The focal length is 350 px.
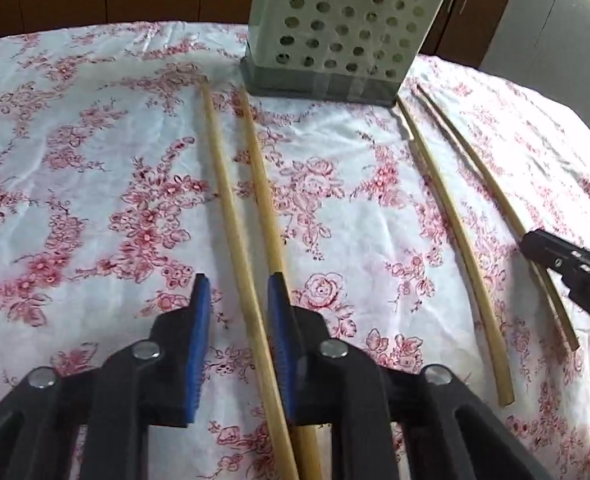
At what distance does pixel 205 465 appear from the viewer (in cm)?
10.2

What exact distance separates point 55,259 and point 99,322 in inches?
1.47

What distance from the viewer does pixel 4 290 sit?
110 mm

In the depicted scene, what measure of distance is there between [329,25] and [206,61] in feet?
0.35

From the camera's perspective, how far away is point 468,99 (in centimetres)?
33.8

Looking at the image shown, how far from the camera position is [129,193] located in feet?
0.51

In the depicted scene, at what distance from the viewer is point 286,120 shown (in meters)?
0.22

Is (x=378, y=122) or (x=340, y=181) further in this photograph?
(x=378, y=122)

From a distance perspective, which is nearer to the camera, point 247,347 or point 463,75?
point 247,347

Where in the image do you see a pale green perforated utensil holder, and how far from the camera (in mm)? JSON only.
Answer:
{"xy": [346, 14], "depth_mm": 191}

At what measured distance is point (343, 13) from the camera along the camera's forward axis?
18.9 centimetres

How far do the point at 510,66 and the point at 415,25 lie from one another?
1.77 meters

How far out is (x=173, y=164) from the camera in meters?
0.17

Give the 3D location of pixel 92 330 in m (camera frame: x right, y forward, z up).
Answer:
(-0.078, 0.117, -0.038)

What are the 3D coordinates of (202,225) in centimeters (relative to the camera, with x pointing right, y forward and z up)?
(-4.3, 15.8, 0.6)

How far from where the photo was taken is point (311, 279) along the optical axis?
157 mm

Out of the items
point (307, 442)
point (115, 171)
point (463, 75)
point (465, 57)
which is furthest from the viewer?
point (465, 57)

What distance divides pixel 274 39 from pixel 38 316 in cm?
20.8
